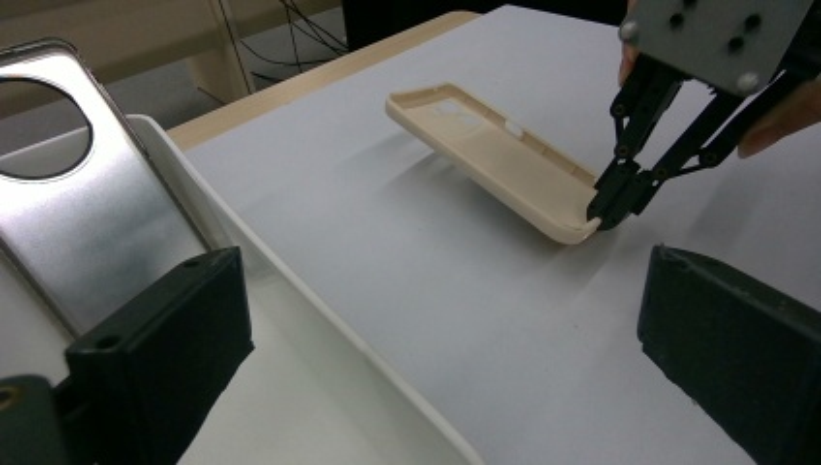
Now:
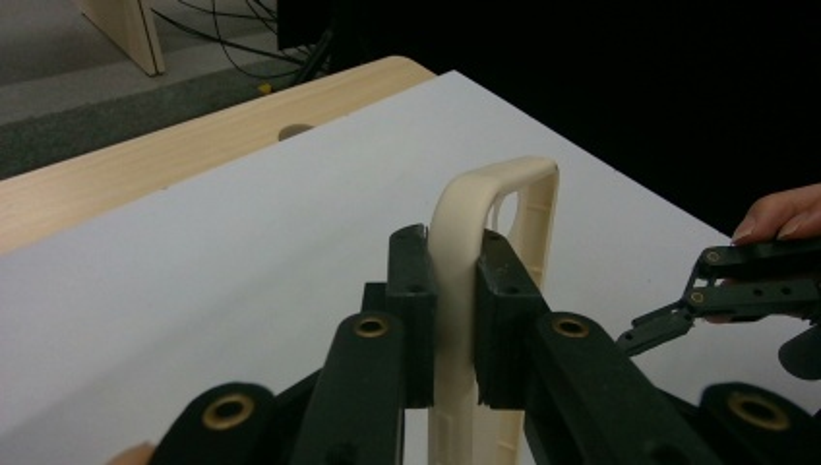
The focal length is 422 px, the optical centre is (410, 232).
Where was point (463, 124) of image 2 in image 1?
[521, 35]
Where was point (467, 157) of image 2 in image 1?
[528, 53]
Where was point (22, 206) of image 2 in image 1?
[196, 134]
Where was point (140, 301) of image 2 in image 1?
[284, 159]
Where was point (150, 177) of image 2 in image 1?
[275, 108]
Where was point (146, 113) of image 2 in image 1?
hidden
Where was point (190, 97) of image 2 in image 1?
hidden
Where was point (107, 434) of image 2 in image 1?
[277, 222]
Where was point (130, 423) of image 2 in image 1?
[291, 217]
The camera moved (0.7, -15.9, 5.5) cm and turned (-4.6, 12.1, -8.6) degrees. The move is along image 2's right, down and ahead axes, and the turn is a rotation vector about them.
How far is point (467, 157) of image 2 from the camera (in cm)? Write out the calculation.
Match in image 1: (528, 53)
Lens distortion: small
Corrected for the turn = (528, 53) rotated by (4.6, -12.1, 8.6) degrees = (466, 33)
Parallax in y = 33 - 157 = -124 px
Pixels from centre = 33 - 232 = -199 px
Depth = (focal length * move down - pixels from centre * move ahead) / parallax = (422 * (-15.9) - (-199) * 5.5) / (-124) = (-6709.8 - (-1094.5)) / (-124) = -5615.3 / (-124) = 45.3 cm
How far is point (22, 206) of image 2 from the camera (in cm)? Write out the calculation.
Match in image 1: (196, 134)
Lens distortion: small
Corrected for the turn = (196, 134) rotated by (4.6, -12.1, 8.6) degrees = (85, 36)
Parallax in y = 36 - 206 = -170 px
Pixels from centre = 36 - 232 = -196 px
Depth = (focal length * move down - pixels from centre * move ahead) / parallax = (422 * (-15.9) - (-196) * 5.5) / (-170) = (-6709.8 - (-1078)) / (-170) = -5631.8 / (-170) = 33.1 cm
